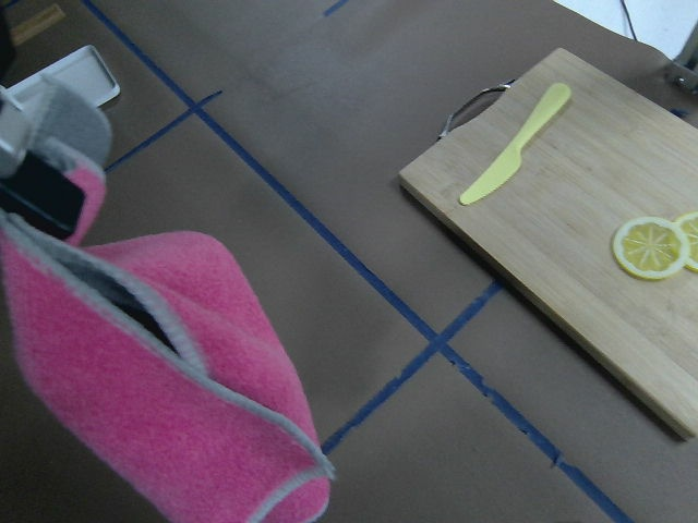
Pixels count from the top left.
- What's the camera's distance to the spot at (561,154)? (Unit: cm)
- 48.7 cm
- Would you say the spot at (239,118) or the spot at (420,363) is farther from the camera?
- the spot at (239,118)
- what is distance between the spot at (420,363) and the spot at (329,337)
(Unit: cm)
- 8.4 cm
- For the spot at (641,23) and the spot at (569,505), which is farther from the camera?
- the spot at (641,23)
